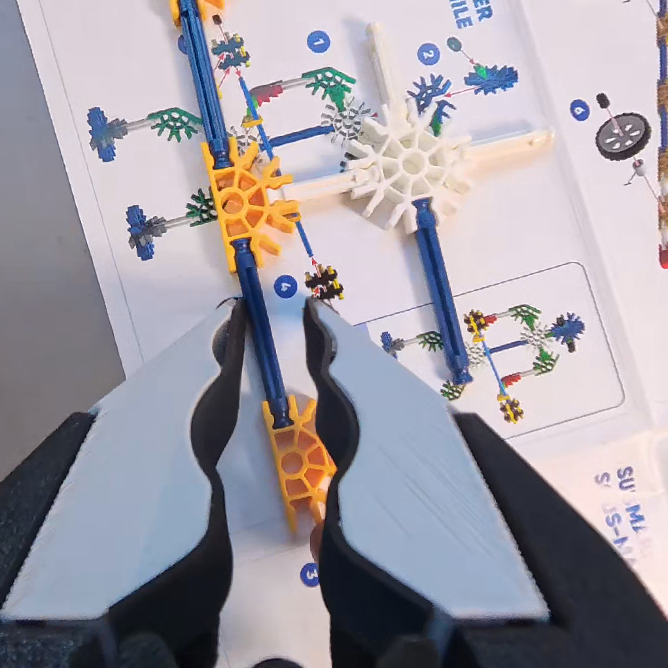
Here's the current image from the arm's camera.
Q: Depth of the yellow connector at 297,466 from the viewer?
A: 15.1 cm
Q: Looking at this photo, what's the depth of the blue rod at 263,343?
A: 15.0 cm
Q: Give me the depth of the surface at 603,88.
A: 17.6 cm
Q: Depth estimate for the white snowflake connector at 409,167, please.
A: 16.4 cm
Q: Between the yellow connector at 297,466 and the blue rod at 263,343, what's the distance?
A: 3.7 cm
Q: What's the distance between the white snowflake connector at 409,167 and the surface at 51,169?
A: 10.6 cm
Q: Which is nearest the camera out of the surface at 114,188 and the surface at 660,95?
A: The surface at 114,188
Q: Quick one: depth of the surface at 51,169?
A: 14.9 cm
